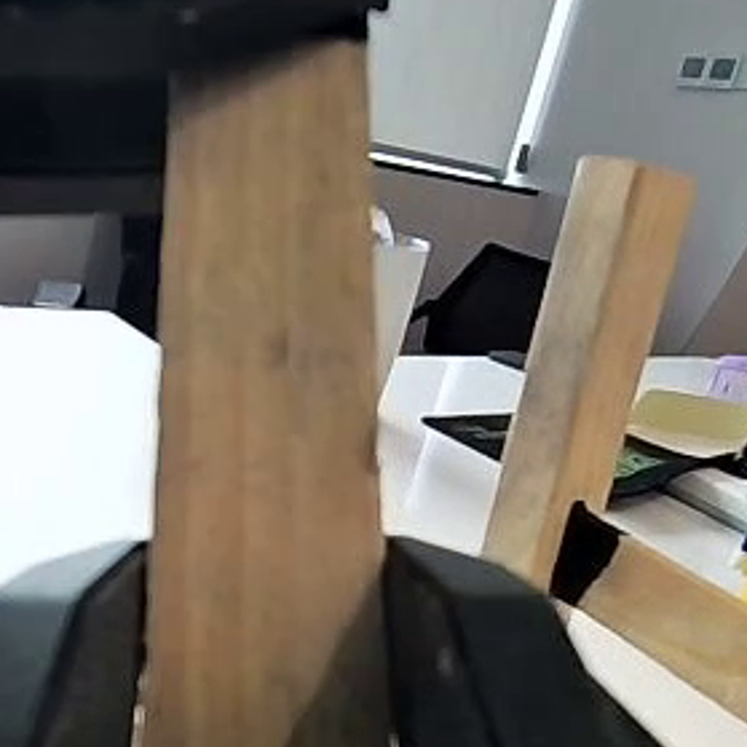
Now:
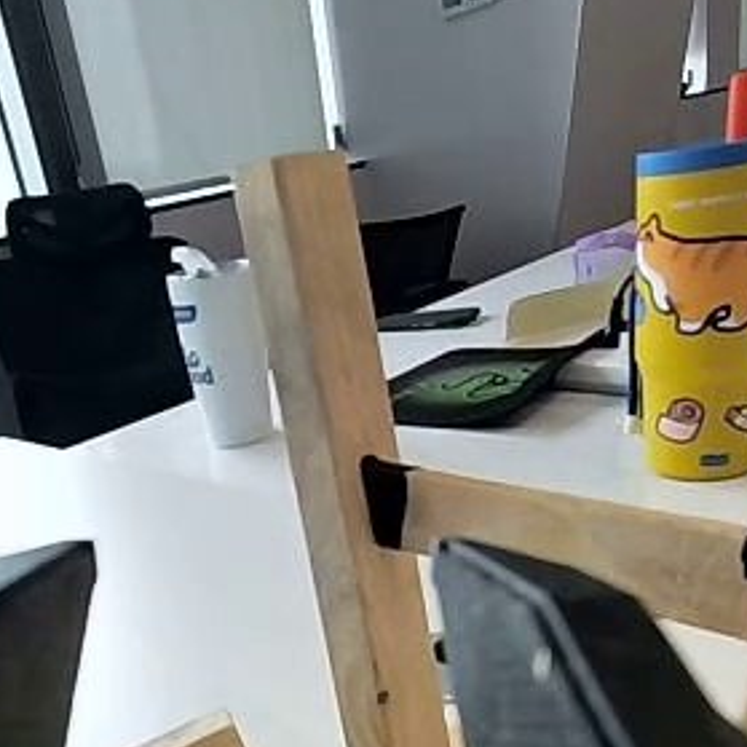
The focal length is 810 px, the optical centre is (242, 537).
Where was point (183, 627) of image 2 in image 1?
hidden
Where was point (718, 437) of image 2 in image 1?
out of view
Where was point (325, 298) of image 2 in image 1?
[617, 327]
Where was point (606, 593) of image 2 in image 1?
on the gripper
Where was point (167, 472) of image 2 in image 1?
hidden
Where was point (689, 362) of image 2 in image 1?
out of view
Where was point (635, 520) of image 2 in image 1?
out of view
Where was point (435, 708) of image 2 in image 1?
out of view
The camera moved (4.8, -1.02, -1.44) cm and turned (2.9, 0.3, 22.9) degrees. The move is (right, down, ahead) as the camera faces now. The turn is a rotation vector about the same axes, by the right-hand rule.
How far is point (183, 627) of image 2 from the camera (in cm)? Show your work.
Match in image 1: hidden, so can't triangulate
Depth by eye ≈ 48.1 cm
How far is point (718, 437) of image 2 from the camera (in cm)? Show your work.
Match in image 1: out of view, so can't triangulate
Depth by eye ≈ 52.6 cm
